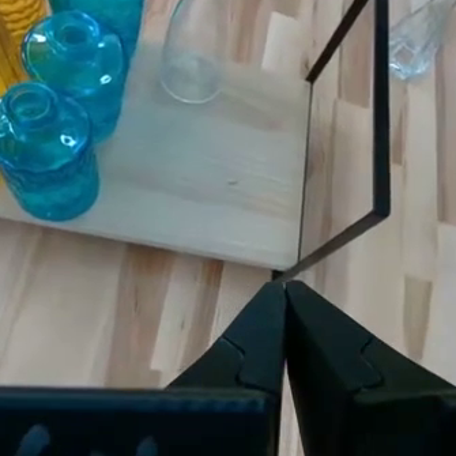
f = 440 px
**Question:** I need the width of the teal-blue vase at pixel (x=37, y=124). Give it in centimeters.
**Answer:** Approx. 5.9 cm

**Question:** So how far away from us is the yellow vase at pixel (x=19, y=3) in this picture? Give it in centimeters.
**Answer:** Approx. 32.1 cm

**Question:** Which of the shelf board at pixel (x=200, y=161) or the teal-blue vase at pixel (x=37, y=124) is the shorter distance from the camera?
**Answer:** The teal-blue vase

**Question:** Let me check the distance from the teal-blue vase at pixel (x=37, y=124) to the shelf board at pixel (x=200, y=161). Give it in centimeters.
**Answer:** Approx. 15.4 cm

